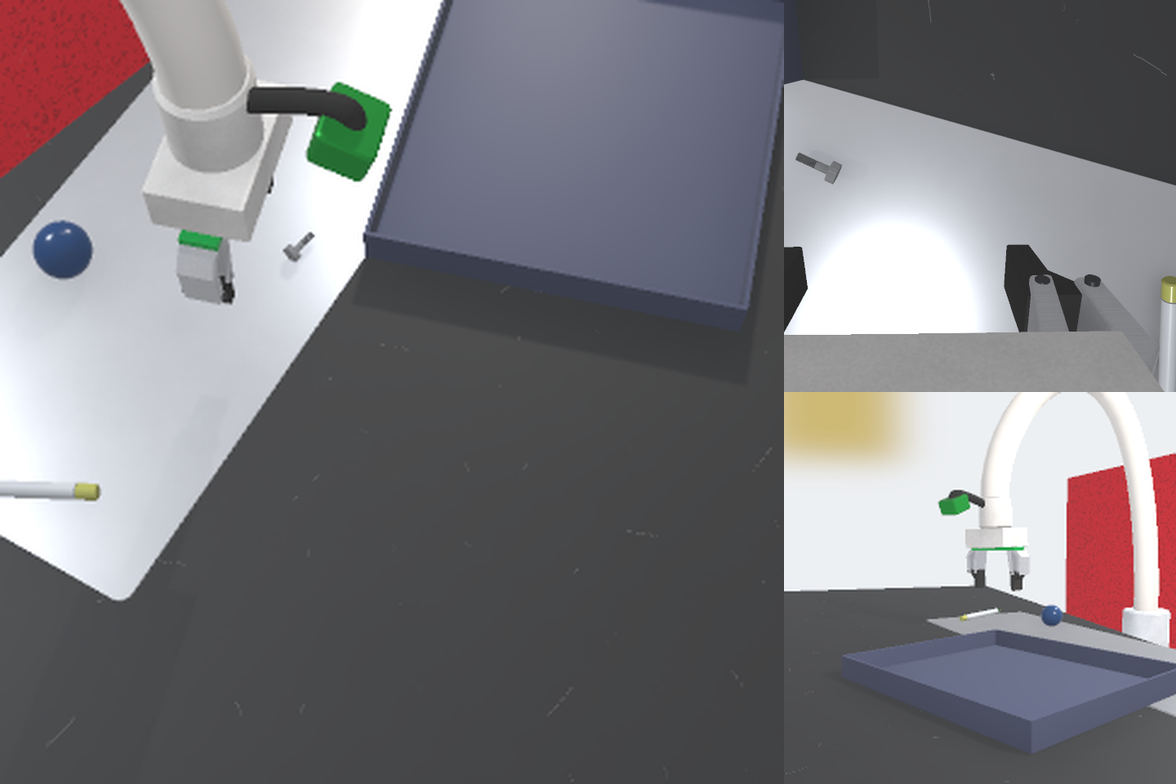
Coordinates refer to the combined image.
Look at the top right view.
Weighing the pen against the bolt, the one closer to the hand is the bolt.
